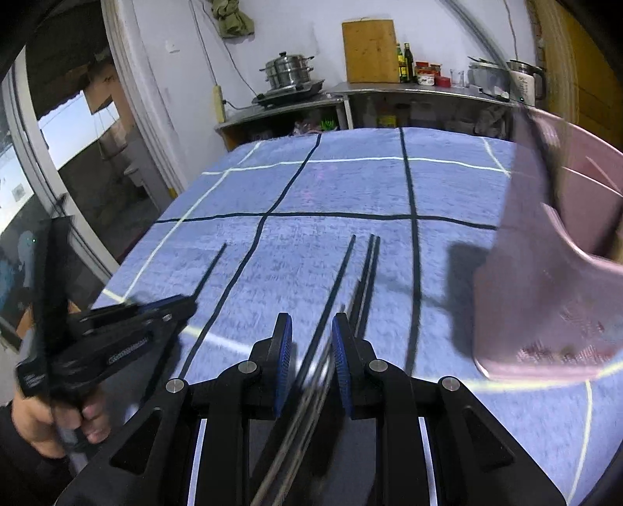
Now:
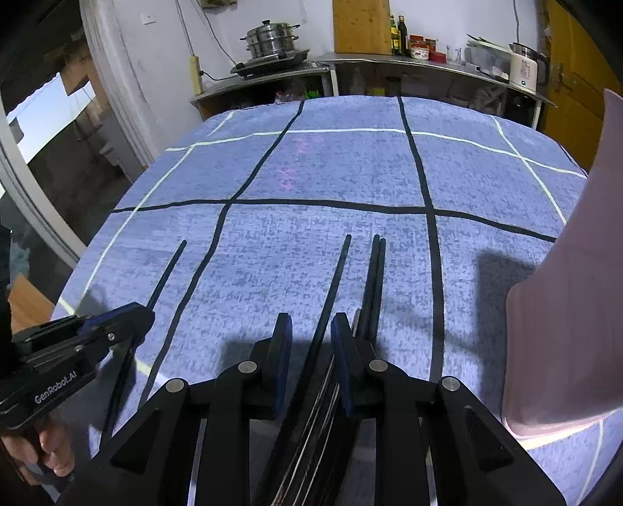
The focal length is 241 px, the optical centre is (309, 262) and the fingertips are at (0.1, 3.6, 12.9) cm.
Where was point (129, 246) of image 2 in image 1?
[179, 247]
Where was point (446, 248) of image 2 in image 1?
[424, 241]
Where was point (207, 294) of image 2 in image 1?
[251, 276]
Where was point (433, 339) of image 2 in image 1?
[413, 299]
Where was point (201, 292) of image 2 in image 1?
[246, 276]
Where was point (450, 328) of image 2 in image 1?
[426, 292]
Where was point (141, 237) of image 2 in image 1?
[190, 240]
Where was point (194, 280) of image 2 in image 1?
[240, 268]
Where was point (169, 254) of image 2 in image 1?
[215, 252]
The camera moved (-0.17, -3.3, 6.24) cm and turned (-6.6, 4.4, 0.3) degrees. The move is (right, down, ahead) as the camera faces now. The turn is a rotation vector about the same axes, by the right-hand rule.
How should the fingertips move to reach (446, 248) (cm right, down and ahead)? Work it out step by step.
Same point in image 1: (424, 241)
Lens distortion: too large to triangulate
Depth by eye ≈ 13.9 cm
Right of the camera ≈ 9.0 cm
Down from the camera ≈ -0.9 cm
From the fingertips = (right, down, depth) − fingertips = (9.0, -0.9, 13.9) − (0.1, 3.6, 12.9) = (8.9, -4.5, 1.0) cm
Between the fingers? no
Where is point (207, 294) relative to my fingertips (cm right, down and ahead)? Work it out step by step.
Same point in image 1: (251, 276)
Lens distortion: small
With the camera's turn undone = (251, 276) rotated by (6.6, -4.4, -0.3) degrees = (231, 249)
Disparity in y = 249 − 294 = -45 px
Pixels from centre = 249 − 262 = -13 px
Depth = (focal length × move down − pixels from centre × move ahead) / disparity = (241 × (-3.3) − (-13) × 6.24) / (-45) = (-795.3 − (-81.12)) / (-45) = -714.18 / (-45) = 15.9 cm
Right of the camera ≈ -7.2 cm
Down from the camera ≈ 2.3 cm
From the fingertips = (right, down, depth) − fingertips = (-7.2, 2.3, 15.9) − (0.1, 3.6, 12.9) = (-7.3, -1.3, 3.0) cm
Between the fingers? no
